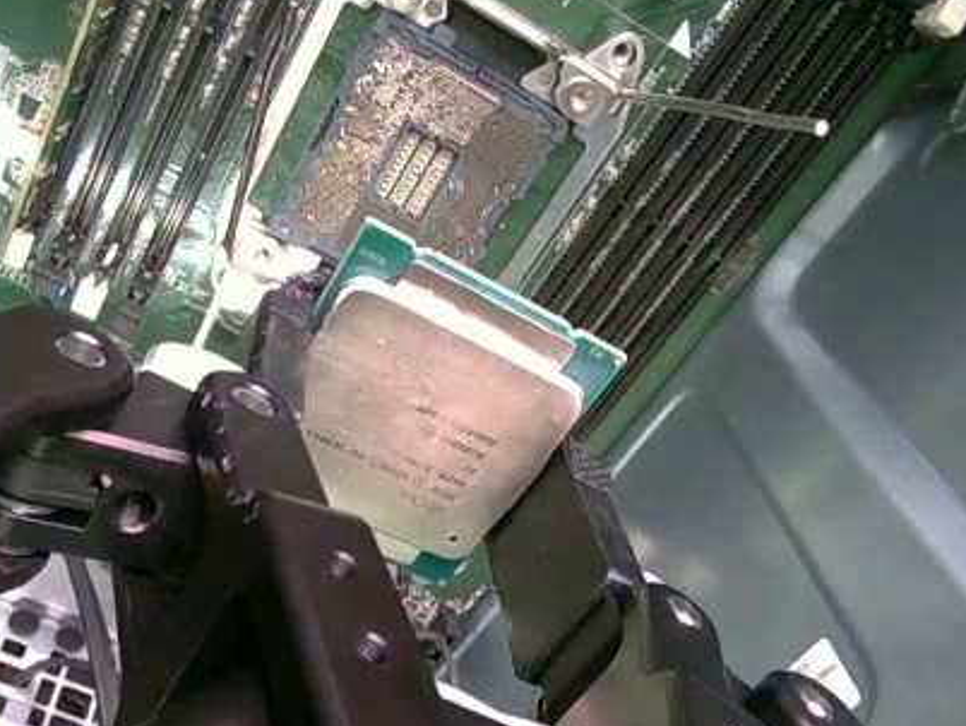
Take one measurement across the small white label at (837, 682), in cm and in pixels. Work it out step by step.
Actual size ≈ 1.3 cm
Endpoints: (807, 652), (858, 703)
Size in pixels = sqrt((858 - 807)^2 + (703 - 652)^2) = 72 px
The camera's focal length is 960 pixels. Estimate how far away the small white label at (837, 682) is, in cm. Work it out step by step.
Distance = focal length * actual size / size in pixels = 960 * 1.3 / 72 = 17.3 cm
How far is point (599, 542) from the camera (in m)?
0.134
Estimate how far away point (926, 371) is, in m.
0.188
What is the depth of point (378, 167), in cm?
22.9
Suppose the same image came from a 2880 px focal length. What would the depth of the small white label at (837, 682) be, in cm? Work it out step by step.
Distance = focal length * actual size / size in pixels = 2880 * 1.3 / 72 = 52.0 cm
